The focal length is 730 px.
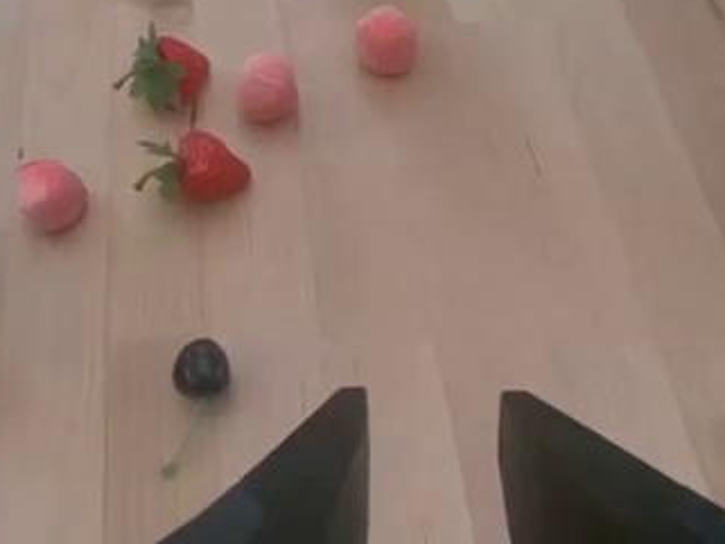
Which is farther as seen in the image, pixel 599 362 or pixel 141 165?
pixel 141 165

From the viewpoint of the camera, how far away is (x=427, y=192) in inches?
14.00

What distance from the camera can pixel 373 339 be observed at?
31.6 centimetres

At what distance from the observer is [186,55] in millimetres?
377

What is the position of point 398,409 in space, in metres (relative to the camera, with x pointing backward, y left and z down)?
(-0.299, -0.015, 0.057)

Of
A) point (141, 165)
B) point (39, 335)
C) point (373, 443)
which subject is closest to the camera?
point (373, 443)

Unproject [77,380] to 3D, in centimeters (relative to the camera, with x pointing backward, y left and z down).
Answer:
(-31.1, 12.2, 4.7)

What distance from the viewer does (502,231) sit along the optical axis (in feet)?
1.124

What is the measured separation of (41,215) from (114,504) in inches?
5.47

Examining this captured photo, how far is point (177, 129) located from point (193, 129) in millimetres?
37

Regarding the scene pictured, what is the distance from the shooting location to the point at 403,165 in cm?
36.4

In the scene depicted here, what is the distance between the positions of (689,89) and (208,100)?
25.1cm

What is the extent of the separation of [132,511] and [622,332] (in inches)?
8.49

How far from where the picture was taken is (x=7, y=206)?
361mm

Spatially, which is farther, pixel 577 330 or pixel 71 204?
pixel 71 204

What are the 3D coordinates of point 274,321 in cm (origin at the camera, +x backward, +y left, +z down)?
(-32.3, 3.9, 2.2)

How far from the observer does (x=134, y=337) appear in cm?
32.1

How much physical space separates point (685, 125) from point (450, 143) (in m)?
0.119

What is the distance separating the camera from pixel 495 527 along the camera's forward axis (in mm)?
274

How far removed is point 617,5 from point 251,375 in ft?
0.960

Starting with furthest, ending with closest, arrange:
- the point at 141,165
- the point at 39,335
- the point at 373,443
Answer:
the point at 141,165 → the point at 39,335 → the point at 373,443

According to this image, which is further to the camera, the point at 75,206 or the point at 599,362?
the point at 75,206

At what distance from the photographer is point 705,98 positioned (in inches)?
15.00
